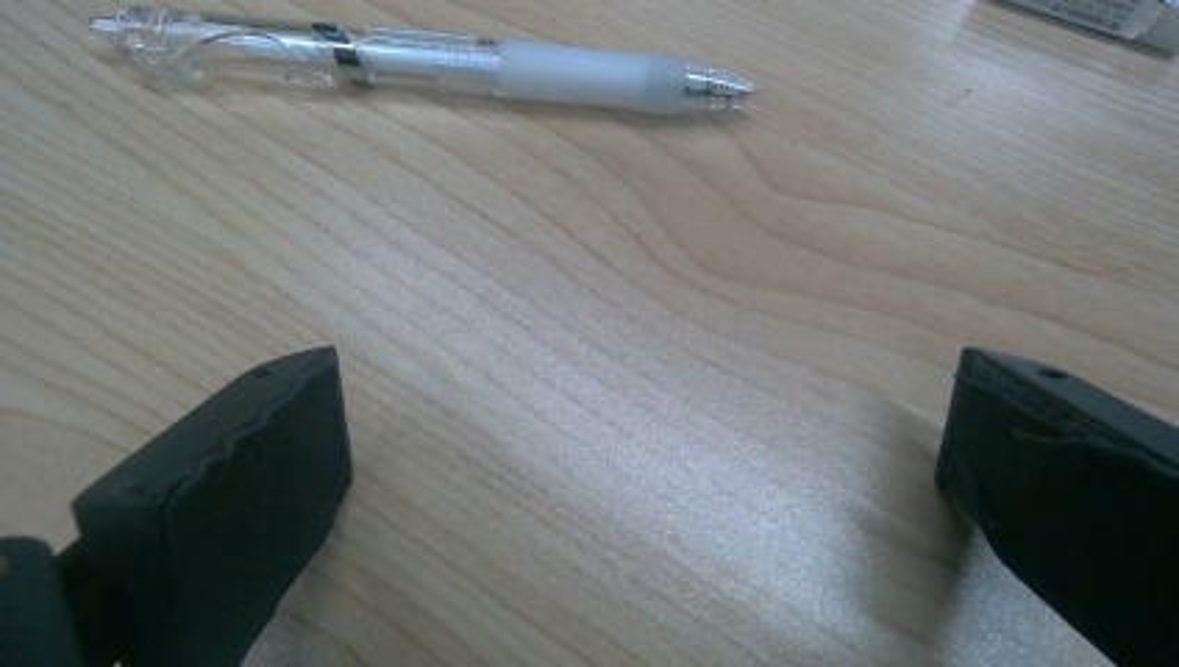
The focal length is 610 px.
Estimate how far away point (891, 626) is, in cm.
8.7
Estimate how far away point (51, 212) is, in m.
0.121
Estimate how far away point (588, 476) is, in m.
0.097
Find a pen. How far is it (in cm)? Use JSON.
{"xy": [198, 48], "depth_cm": 13.2}
